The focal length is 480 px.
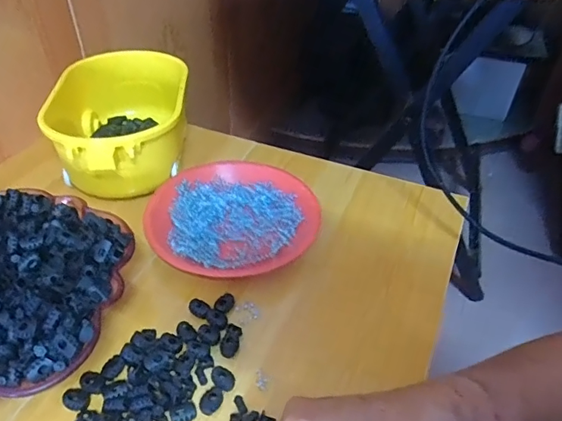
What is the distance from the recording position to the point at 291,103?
4.929 ft

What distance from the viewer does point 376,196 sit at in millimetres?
593

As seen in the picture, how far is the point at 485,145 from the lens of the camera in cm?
155.5

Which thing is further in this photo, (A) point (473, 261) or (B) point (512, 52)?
(B) point (512, 52)

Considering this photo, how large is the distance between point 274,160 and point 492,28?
38.6cm

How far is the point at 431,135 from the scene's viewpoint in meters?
1.529

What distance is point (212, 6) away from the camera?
121.5cm

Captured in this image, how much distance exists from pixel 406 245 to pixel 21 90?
56.0cm

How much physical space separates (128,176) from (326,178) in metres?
0.255

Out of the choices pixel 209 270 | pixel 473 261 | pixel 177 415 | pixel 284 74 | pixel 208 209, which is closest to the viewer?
pixel 177 415

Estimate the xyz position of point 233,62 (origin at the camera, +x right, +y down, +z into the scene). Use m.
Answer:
(-0.141, -0.435, 1.388)

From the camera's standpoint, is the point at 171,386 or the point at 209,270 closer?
the point at 171,386

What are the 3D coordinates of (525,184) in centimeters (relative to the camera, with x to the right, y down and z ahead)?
(76.8, -8.1, 154.6)

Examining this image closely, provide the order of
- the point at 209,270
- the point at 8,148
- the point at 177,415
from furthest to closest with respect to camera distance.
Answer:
the point at 8,148
the point at 209,270
the point at 177,415

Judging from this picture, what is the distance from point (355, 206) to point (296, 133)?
1042mm

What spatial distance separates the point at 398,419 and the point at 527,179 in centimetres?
149.3

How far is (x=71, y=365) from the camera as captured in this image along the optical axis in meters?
0.359

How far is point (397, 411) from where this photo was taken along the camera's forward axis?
0.898ft

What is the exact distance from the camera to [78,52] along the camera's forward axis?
28.59 inches

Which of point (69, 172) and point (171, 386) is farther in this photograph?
point (69, 172)

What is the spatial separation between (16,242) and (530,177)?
1.553 m

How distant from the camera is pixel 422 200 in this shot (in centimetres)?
60.2

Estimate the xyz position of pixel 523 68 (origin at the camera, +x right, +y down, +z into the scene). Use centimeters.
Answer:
(75.2, -44.1, 152.8)
